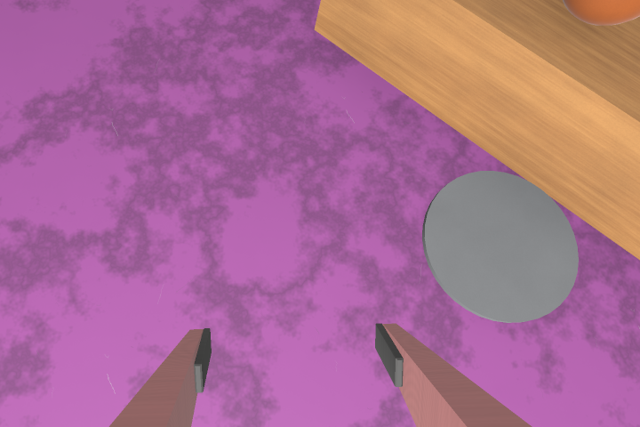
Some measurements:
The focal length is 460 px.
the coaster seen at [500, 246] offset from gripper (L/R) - 13.8 centimetres right
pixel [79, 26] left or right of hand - left
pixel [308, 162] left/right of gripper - right
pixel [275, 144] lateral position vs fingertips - 0.2 centimetres left
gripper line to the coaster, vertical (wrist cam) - 0.4 centimetres up
